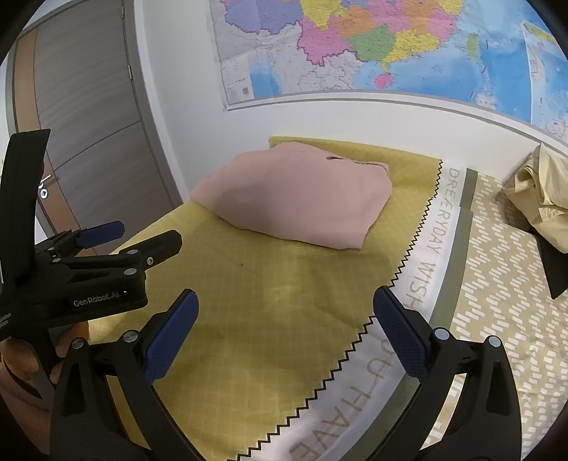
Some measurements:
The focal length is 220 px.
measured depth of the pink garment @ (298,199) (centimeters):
25
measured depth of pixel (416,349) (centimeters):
6
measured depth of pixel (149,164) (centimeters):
111
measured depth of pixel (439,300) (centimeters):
14
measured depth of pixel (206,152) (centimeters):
86
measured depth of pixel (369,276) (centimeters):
18
